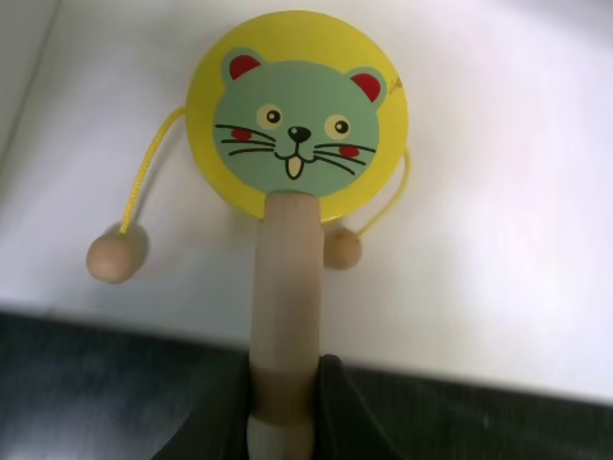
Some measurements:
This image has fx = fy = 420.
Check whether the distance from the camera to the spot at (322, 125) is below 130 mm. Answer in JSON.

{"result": true}

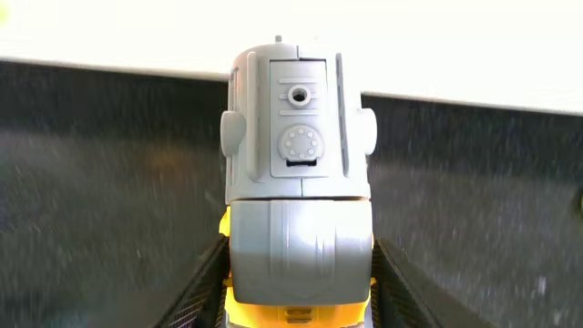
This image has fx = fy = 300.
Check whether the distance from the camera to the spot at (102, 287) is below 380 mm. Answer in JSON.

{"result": true}

